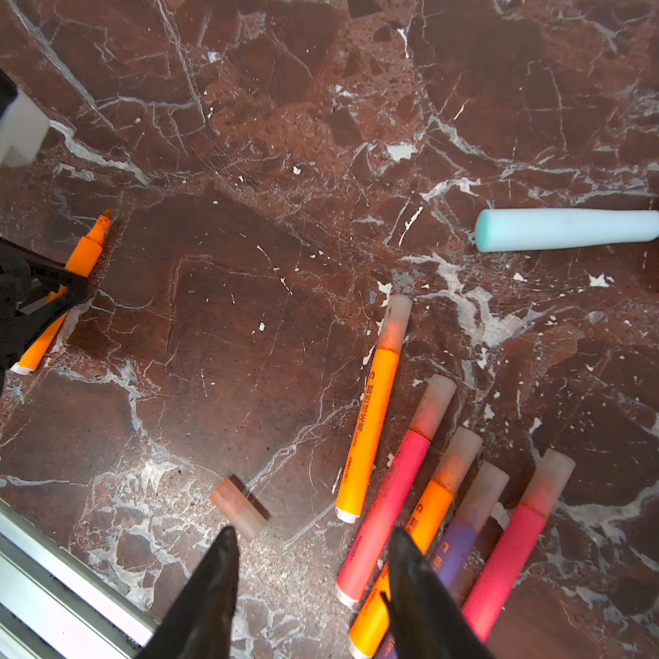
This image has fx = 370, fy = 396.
Input: Would shifting the loose pen cap at (240, 507) to the right, in the camera's view, reduce its clearance from the light-blue toy shovel at (651, 228)?
Output: yes
Input: Starting at the loose pen cap at (240, 507) in the picture, which horizontal direction leads away from the light-blue toy shovel at (651, 228), left or right?
Output: left
Input: If the photo is trimmed a little at a time from the top, which of the loose pen cap at (240, 507) or the light-blue toy shovel at (651, 228) gets cut off first?
Output: the light-blue toy shovel
